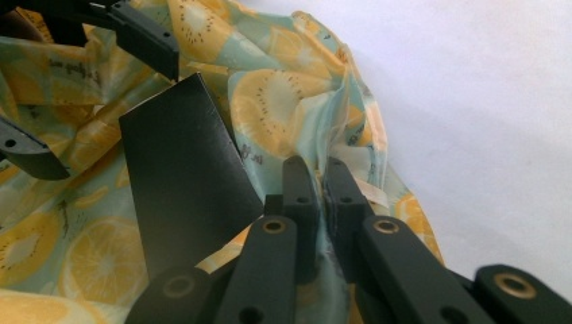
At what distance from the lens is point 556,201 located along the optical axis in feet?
0.47

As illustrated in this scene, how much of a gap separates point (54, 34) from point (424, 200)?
224mm

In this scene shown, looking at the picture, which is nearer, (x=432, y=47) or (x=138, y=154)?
(x=138, y=154)

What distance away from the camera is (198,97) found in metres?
0.14

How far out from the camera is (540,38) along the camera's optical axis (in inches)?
8.05

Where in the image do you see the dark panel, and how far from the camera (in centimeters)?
(182, 176), 11.1 centimeters

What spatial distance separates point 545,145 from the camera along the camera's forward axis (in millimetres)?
162

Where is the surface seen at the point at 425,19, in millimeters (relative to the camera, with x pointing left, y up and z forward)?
(-115, 117, 238)

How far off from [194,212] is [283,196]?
0.04 meters

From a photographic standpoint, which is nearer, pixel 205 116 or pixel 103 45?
pixel 205 116

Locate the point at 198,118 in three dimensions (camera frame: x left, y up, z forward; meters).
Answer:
(0.038, 0.019, 0.128)

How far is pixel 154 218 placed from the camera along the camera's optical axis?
10.4cm

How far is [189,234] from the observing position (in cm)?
9.7

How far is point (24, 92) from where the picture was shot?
0.16 meters

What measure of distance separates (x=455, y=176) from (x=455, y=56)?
10.2 cm

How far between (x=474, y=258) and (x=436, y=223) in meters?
0.02

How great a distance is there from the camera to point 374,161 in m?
0.12

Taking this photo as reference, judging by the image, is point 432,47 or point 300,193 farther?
point 432,47
